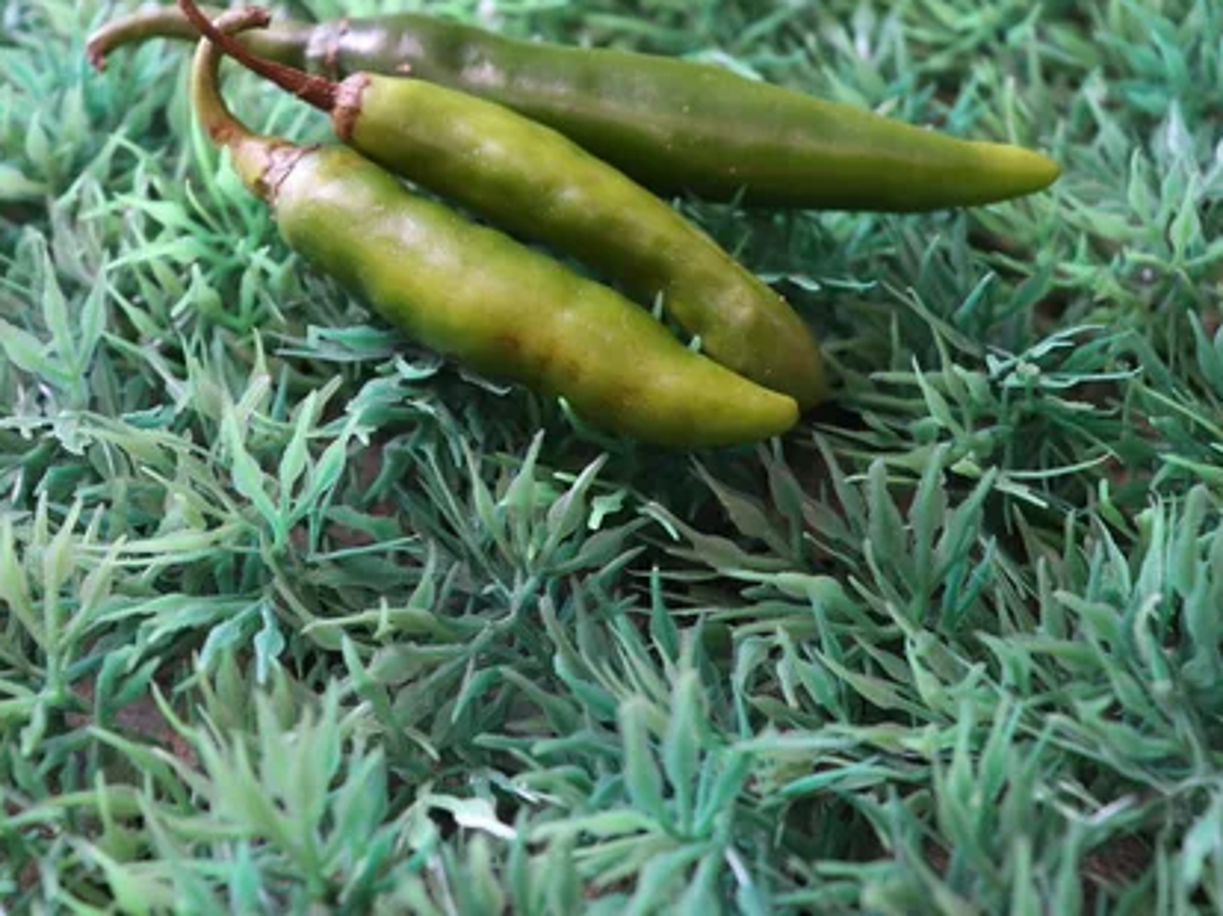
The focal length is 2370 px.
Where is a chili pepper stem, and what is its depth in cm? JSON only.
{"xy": [228, 128], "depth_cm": 29.9}
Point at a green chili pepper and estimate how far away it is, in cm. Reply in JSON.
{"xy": [657, 116], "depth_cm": 29.7}
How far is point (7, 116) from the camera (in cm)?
31.5
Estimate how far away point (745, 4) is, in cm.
34.9
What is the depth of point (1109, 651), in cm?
25.8
